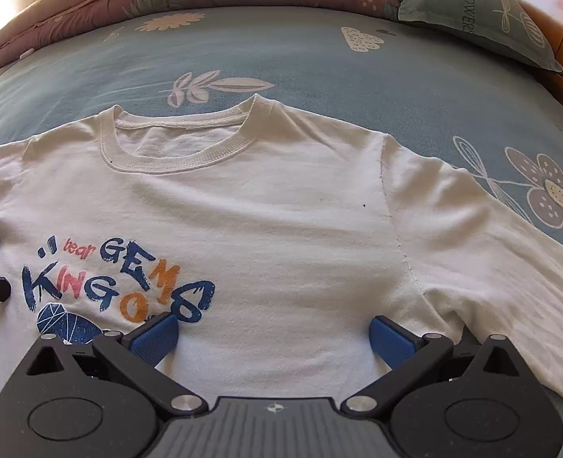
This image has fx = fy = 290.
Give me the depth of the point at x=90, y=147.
23.3 cm
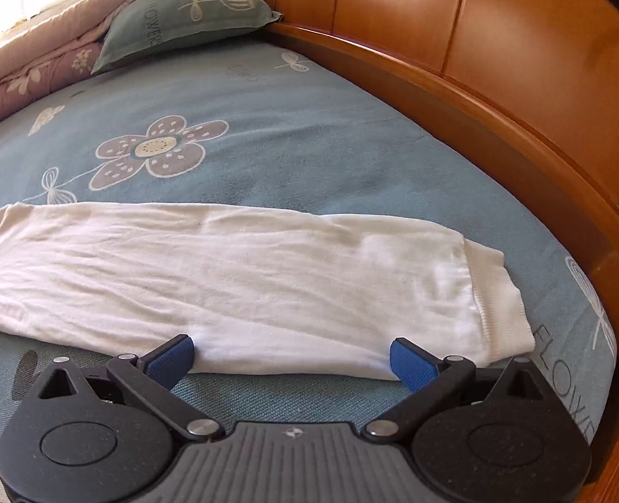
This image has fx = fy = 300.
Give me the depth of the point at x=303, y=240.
18.7 cm
